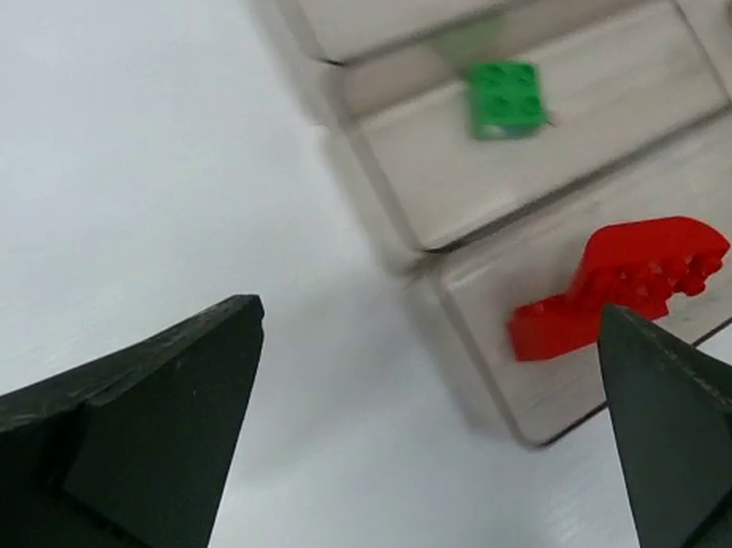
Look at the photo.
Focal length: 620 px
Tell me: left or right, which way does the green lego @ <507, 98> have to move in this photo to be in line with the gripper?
Left.
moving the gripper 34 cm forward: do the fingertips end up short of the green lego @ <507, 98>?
No.
